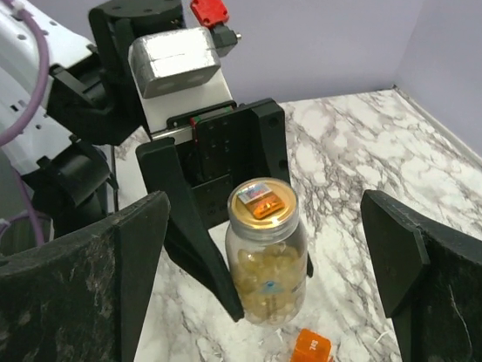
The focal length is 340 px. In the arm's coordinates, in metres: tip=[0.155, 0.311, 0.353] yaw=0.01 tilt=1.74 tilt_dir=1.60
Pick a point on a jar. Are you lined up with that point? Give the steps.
Jar: pixel (266, 243)
Where the gripper would land, going straight down: (253, 272)
Error right in the image ≈ 0.005 m
Error up in the image ≈ 0.006 m
Image right, in the arm's axes = (cos(yaw), sin(yaw)) = (cos(0.01), sin(0.01)) = (1.000, 0.010)
Image up, in the arm's axes = (-sin(yaw), cos(yaw)) = (-0.010, 1.000)
Move = error right · image right + error up · image up = 0.005 · (1.000, 0.010) + 0.006 · (-0.010, 1.000) = (0.005, 0.006) m
Target = tip + move = (0.155, 0.311) + (0.005, 0.006) = (0.160, 0.317) m
Length of the move = √(0.005² + 0.006²) = 0.008 m
Lined up (within 0.02 m)? 0.008 < 0.02, so yes
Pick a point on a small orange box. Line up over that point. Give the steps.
Small orange box: pixel (312, 348)
Where the gripper would land, going straight down: (253, 272)
Error right in the image ≈ 0.088 m
Error up in the image ≈ 0.052 m (measured parallel to the ground, though from here the point appears below the landing spot)
Image right, in the arm's axes = (cos(yaw), sin(yaw)) = (cos(0.01), sin(0.01)) = (1.000, 0.010)
Image up, in the arm's axes = (-sin(yaw), cos(yaw)) = (-0.010, 1.000)
Move = error right · image right + error up · image up = 0.088 · (1.000, 0.010) + 0.052 · (-0.010, 1.000) = (0.087, 0.053) m
Target = tip + move = (0.155, 0.311) + (0.087, 0.053) = (0.242, 0.364) m
Length of the move = √(0.087² + 0.053²) = 0.102 m
Lined up before the move (within 0.02 m)? 0.102 ≥ 0.02, so no
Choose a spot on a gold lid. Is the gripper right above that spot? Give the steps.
Gold lid: pixel (239, 213)
Where the gripper would land, going straight down: (253, 272)
Error right in the image ≈ -0.010 m
Error up in the image ≈ 0.018 m
Image right, in the arm's axes = (cos(yaw), sin(yaw)) = (cos(0.01), sin(0.01)) = (1.000, 0.010)
Image up, in the arm's axes = (-sin(yaw), cos(yaw)) = (-0.010, 1.000)
Move = error right · image right + error up · image up = -0.010 · (1.000, 0.010) + 0.018 · (-0.010, 1.000) = (-0.010, 0.018) m
Target = tip + move = (0.155, 0.311) + (-0.010, 0.018) = (0.145, 0.329) m
Length of the move = √((-0.010)² + 0.018²) = 0.021 m
Lined up (within 0.02 m)? 0.021 ≥ 0.02, so no
